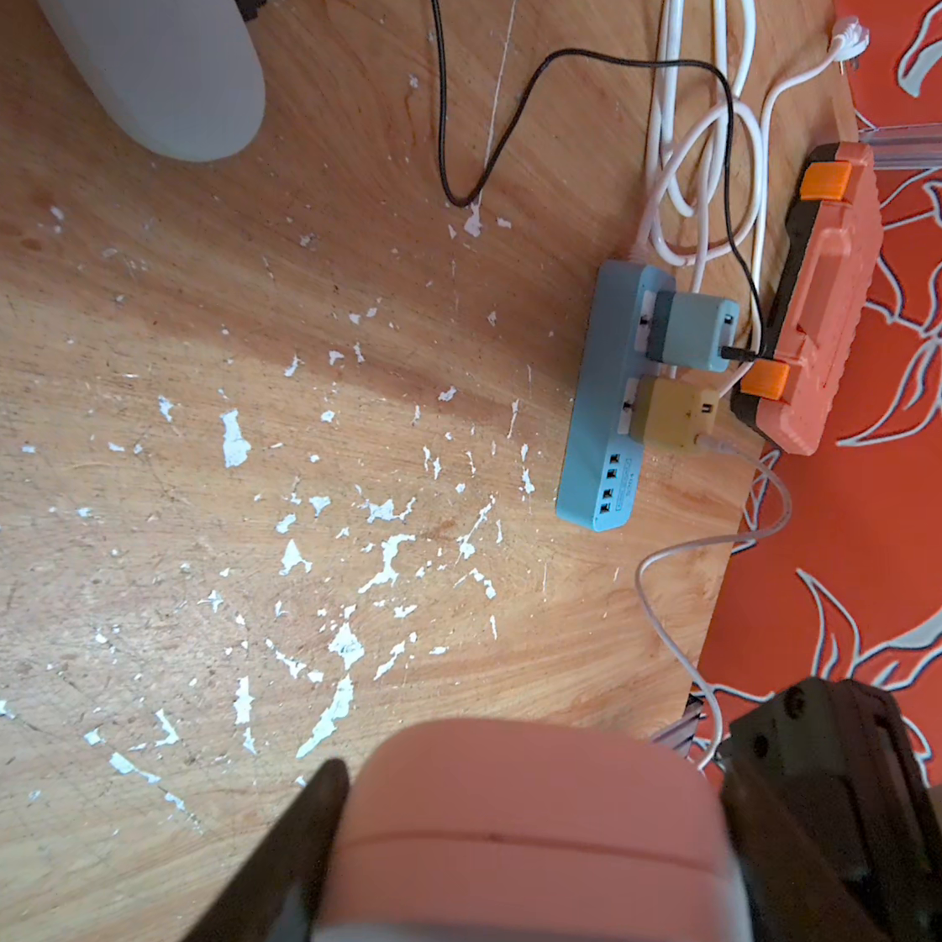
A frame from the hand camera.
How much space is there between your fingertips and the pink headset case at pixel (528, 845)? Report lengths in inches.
1.2 inches, roughly.

